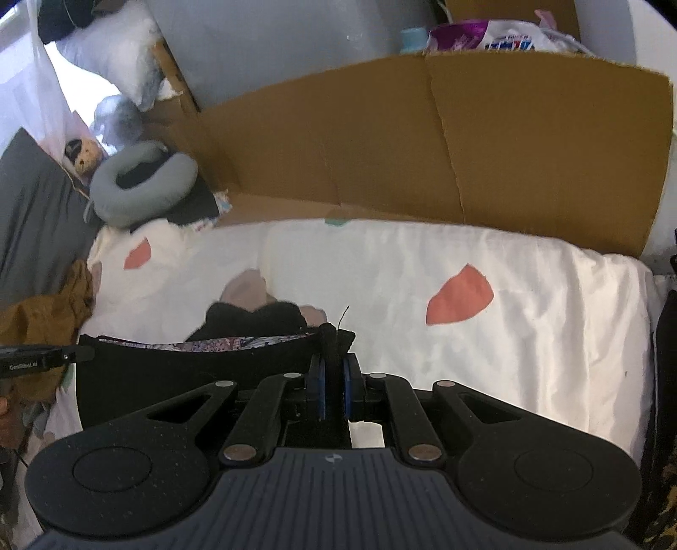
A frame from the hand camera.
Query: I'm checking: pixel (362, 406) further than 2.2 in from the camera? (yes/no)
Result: yes
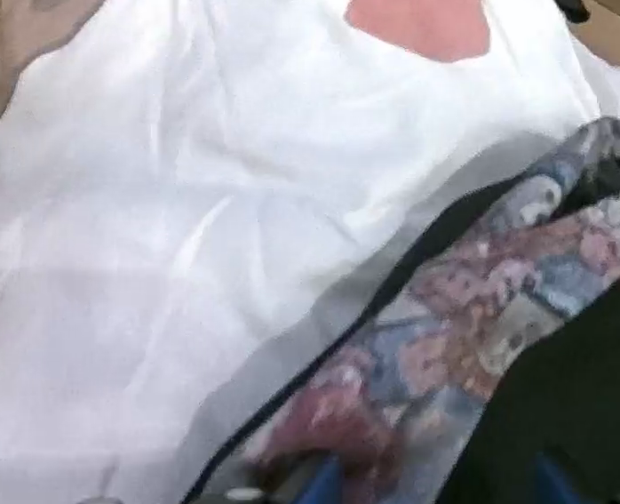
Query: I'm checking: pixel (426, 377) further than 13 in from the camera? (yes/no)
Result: no
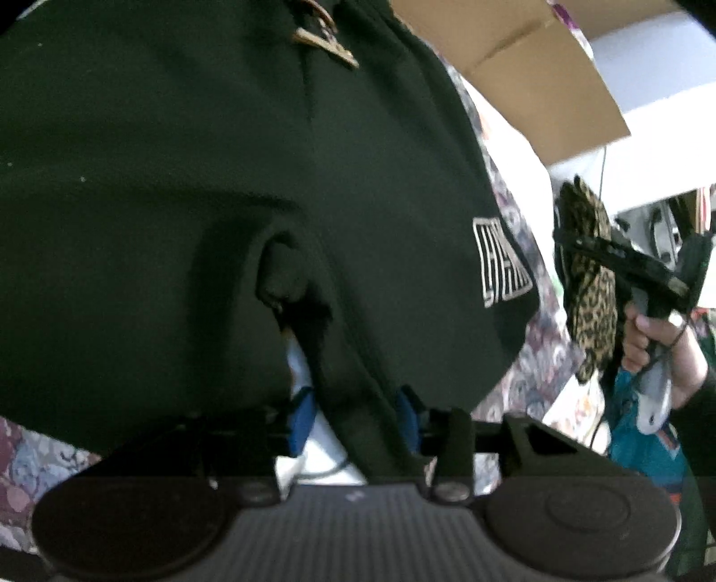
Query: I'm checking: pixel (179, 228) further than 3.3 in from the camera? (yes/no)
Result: yes
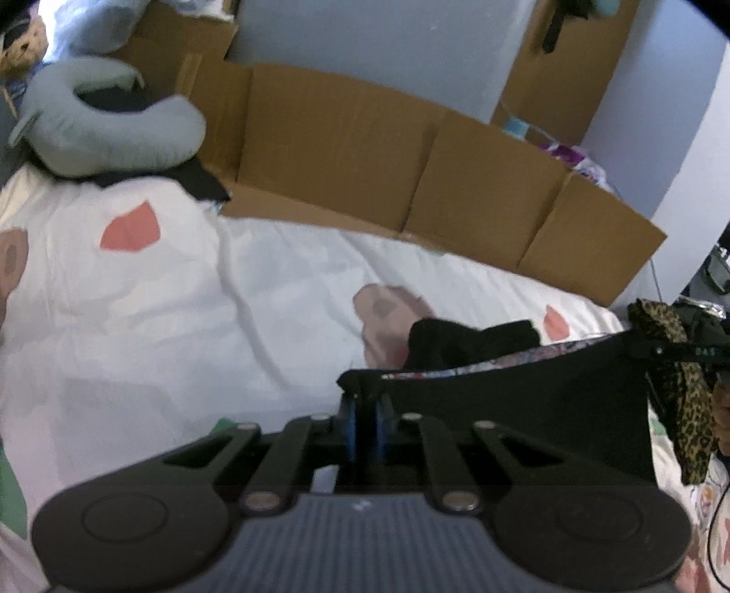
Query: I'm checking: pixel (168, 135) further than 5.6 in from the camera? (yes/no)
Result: yes
